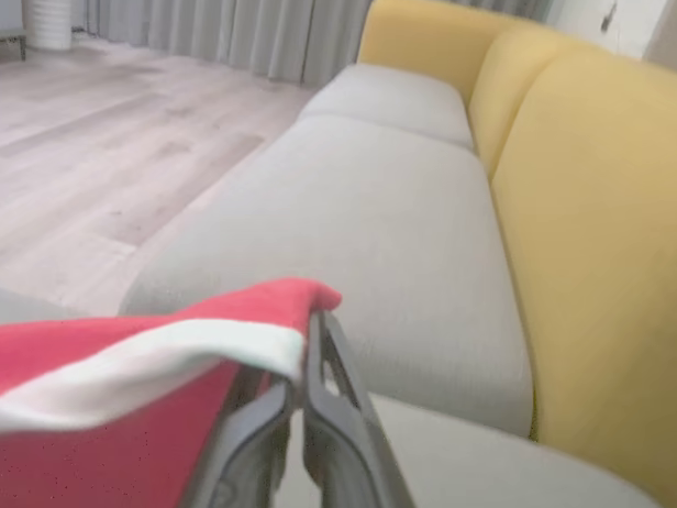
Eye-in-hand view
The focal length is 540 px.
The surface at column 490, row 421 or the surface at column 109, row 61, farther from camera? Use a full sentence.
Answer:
Of the surface at column 490, row 421 and the surface at column 109, row 61, the more distant from the viewpoint is the surface at column 109, row 61.
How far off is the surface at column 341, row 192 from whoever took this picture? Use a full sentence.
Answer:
From the look of it, the surface at column 341, row 192 is 1.05 m from the camera.
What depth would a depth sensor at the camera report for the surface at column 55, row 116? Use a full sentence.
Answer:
Seen from the camera, the surface at column 55, row 116 lies at a depth of 2.20 m.
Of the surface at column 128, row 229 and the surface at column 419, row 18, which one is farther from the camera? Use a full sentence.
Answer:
Looking at the surface at column 419, row 18 and the surface at column 128, row 229, the one further back is the surface at column 419, row 18.
